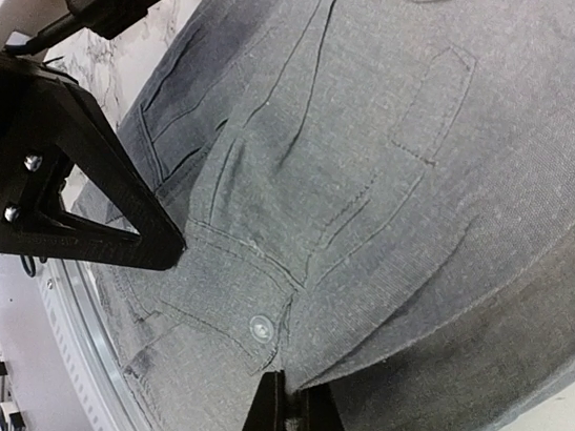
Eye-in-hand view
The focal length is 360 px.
**Please tell me whether the spot at pixel <73, 374> or the spot at pixel <116, 181> is farther from the camera.**
spot at pixel <73, 374>

**What distance separates the spot at pixel <116, 181> from the spot at pixel <348, 33>? Measure in m. Just the number.**
0.099

**The spot at pixel <332, 245> — depth? Measure in m. Just the number.**
0.121

**Give me the depth of the spot at pixel <539, 349>. Measure in m. Just the number.**
0.079

**For this image, determine the depth of the spot at pixel <378, 275>. Measure in m. Just the number.**
0.108

**Is the spot at pixel <348, 33> or is the spot at pixel <433, 254> the farther one from the camera?**
spot at pixel <348, 33>

**Compute the norm of the vector from the spot at pixel <73, 374> to the spot at pixel <378, 275>. Measure in m. Just the number.**
0.320

**Length of the straight line joining the spot at pixel <332, 245> and the spot at pixel <539, 349>? Measure in m. Just the number.**
0.074

